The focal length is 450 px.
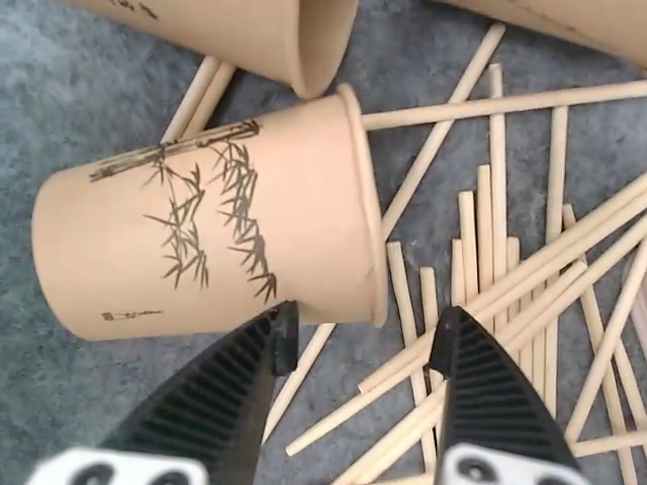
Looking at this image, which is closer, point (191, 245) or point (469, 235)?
point (191, 245)

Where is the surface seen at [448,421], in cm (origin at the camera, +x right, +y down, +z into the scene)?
(2.2, 3.4, 8.8)

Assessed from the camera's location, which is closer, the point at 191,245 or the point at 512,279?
the point at 191,245

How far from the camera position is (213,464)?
0.256 feet

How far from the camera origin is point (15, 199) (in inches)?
6.55

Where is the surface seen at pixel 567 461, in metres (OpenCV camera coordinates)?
(0.040, 0.037, 0.078)

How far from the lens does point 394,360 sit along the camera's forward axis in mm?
182

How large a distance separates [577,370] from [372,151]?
134 mm

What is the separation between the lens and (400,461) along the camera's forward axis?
8.03 inches

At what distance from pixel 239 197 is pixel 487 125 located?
0.108 meters

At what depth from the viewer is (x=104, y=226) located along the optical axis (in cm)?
12.8

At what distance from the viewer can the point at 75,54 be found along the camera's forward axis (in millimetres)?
160

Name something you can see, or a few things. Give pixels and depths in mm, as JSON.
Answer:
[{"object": "bamboo cup", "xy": [212, 243], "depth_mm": 124}]

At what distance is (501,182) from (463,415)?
0.377ft

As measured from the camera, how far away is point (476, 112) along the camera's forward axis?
0.565 ft

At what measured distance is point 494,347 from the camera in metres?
0.110

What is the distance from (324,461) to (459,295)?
0.309 ft

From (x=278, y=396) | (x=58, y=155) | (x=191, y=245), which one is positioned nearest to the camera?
(x=191, y=245)
